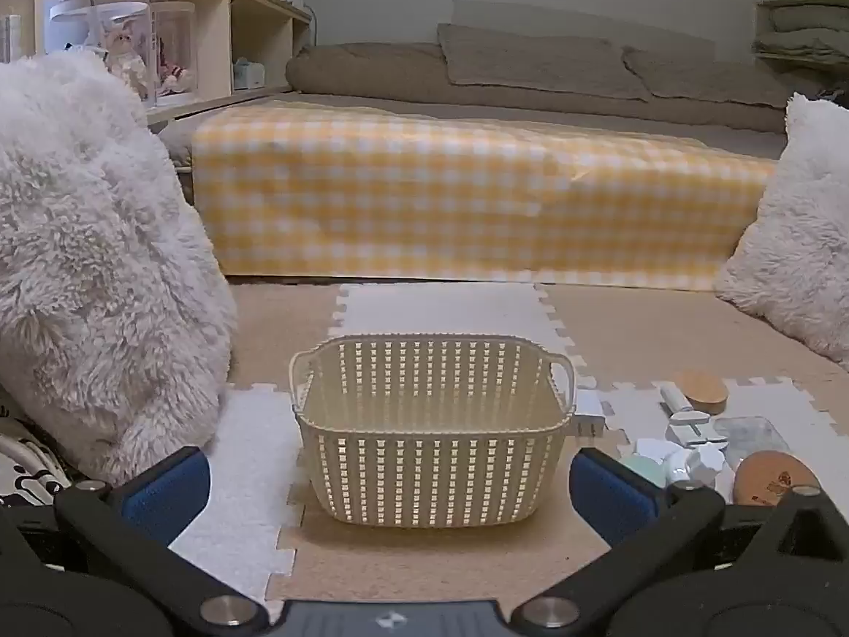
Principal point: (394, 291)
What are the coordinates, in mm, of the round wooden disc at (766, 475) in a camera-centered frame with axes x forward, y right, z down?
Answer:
(374, 325, 131)
